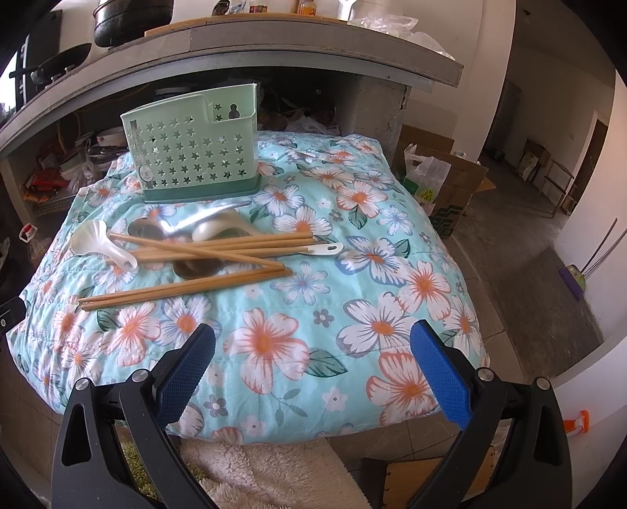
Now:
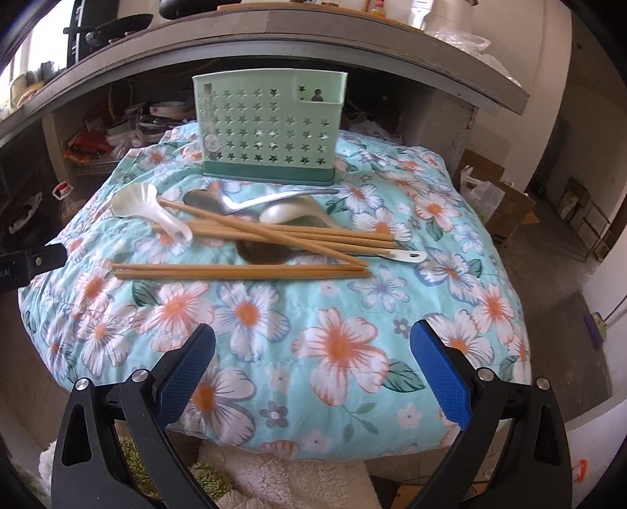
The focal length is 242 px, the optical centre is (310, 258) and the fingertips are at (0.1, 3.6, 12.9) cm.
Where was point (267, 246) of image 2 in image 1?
[198, 262]
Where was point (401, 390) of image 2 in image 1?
[324, 375]
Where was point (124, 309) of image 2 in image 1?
[93, 336]
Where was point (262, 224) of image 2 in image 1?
[192, 243]
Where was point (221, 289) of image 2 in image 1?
[164, 306]
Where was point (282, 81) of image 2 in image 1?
[194, 107]
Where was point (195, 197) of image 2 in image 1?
[138, 226]
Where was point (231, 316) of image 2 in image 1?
[174, 328]
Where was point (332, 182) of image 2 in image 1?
[257, 190]
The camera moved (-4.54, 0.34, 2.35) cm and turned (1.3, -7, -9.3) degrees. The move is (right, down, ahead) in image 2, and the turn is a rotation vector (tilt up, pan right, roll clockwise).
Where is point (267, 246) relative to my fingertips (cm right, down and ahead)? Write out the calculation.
In image 1: (198, 262)
Lens distortion: too large to triangulate
Estimated depth ≈ 21.7 cm
Right of the camera = (x − centre x) × depth / focal length = (267 − 310) × 21.7 / 242 = -3.9 cm
Down from the camera = (y − centre y) × depth / focal length = (246 − 258) × 21.7 / 242 = -1.1 cm
Offset = (right, down, depth) − fingertips = (-3.9, -1.1, 21.7) − (0.1, 3.6, 12.9) = (-4.0, -4.7, 8.8) cm
Between the fingers? no
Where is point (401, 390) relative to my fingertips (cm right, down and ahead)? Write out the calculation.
In image 1: (324, 375)
Lens distortion: too large to triangulate
Estimated depth ≈ 13.5 cm
Right of the camera ≈ 6.1 cm
Down from the camera ≈ 8.7 cm
Offset = (right, down, depth) − fingertips = (6.1, 8.7, 13.5) − (0.1, 3.6, 12.9) = (6.0, 5.1, 0.6) cm
Between the fingers? no
